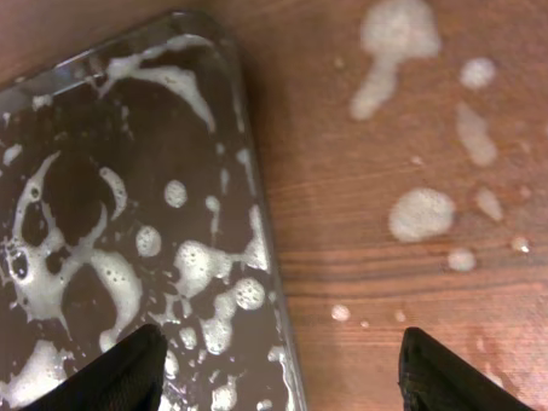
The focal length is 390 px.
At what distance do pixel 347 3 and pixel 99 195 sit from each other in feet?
0.701

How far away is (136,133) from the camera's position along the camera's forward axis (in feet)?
0.905

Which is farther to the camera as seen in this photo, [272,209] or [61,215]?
[61,215]

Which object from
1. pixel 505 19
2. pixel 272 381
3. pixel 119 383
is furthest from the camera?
pixel 272 381

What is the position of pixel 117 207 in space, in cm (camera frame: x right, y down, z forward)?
(-11.2, 0.1, 28.4)

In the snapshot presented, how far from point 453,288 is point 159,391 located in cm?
16.3

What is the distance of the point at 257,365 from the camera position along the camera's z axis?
0.245 meters

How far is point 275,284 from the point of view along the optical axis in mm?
239

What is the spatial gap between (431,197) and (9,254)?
0.336 metres

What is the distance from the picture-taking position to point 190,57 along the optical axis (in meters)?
0.257

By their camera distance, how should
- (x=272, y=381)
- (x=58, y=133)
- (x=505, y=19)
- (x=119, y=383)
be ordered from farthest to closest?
1. (x=58, y=133)
2. (x=272, y=381)
3. (x=505, y=19)
4. (x=119, y=383)

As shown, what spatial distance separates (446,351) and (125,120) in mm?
262

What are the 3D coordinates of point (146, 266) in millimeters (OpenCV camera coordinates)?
(-89, 43, 276)

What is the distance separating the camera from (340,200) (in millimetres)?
225

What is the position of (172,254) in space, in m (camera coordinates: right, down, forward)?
(-0.069, 0.033, 0.267)

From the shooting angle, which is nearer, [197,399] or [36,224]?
[197,399]

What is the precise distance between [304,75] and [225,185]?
0.271ft

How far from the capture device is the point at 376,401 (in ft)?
0.725

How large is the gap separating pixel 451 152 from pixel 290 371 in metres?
0.156

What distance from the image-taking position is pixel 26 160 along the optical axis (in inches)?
12.64

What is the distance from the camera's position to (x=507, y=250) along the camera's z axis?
19.3cm

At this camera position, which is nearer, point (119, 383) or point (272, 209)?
point (119, 383)

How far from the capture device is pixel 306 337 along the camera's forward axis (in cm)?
23.6
